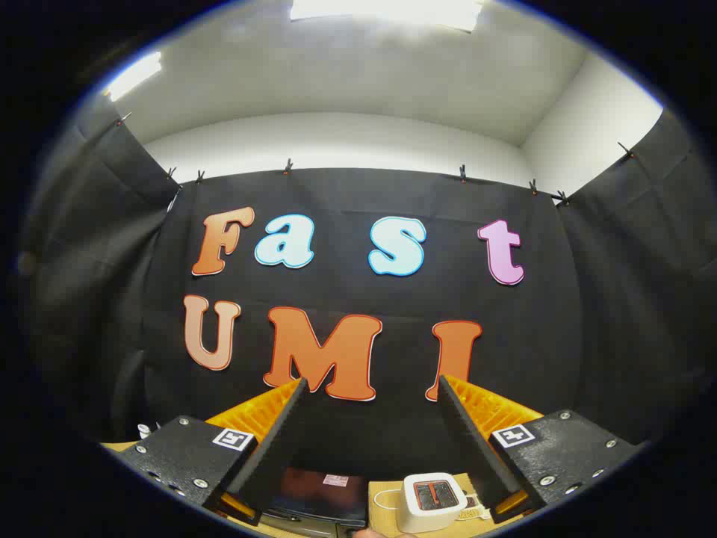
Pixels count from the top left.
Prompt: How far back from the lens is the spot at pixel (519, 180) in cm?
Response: Approximately 182.4 centimetres

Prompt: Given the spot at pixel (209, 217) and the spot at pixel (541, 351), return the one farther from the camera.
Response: The spot at pixel (209, 217)

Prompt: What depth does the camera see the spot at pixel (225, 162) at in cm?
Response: Approximately 182.9 centimetres

